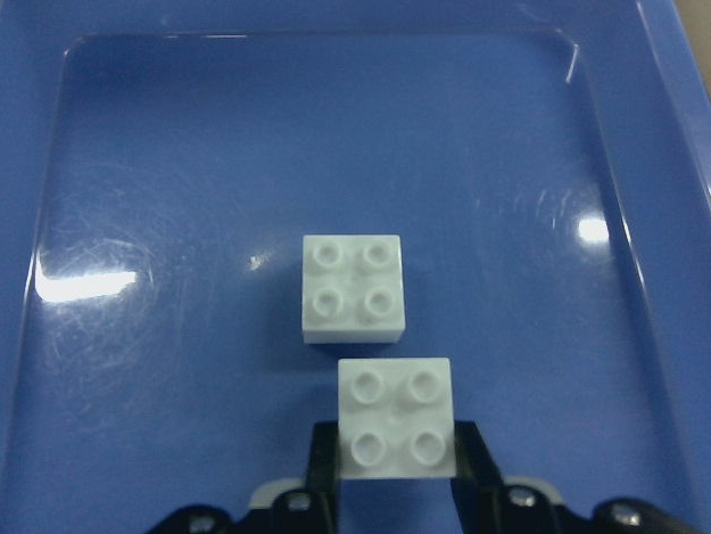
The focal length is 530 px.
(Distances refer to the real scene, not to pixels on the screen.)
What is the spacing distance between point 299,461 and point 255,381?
0.095 feet

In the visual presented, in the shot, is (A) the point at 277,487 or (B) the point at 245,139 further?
(B) the point at 245,139

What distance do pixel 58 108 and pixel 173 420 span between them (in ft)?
0.42

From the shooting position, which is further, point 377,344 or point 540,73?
point 540,73

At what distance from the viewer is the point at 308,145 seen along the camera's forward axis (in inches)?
8.06

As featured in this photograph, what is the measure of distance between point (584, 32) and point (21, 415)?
25.6 cm

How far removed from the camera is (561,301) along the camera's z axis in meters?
0.19

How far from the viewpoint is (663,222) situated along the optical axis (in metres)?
0.19

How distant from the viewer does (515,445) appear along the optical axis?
17.1 centimetres

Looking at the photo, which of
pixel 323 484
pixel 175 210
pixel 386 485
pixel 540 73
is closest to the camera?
pixel 323 484

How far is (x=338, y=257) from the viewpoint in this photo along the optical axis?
0.17 m

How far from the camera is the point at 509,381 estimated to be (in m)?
0.18

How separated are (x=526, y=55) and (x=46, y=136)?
19.6 centimetres

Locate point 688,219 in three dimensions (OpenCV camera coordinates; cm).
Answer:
(11.2, -1.6, 17.7)

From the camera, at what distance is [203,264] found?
0.18m

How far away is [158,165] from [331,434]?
11.8 cm

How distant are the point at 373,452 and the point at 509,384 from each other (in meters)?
0.06

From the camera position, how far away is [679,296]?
0.588ft

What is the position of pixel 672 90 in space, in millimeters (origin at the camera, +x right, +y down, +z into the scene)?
(112, -62, 186)

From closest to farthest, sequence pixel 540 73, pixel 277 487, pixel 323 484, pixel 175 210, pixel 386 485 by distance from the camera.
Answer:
pixel 323 484, pixel 277 487, pixel 386 485, pixel 175 210, pixel 540 73

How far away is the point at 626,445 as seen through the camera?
6.83 inches

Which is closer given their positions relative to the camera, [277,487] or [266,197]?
[277,487]

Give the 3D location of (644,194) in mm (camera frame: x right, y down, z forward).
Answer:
(106, -27, 194)
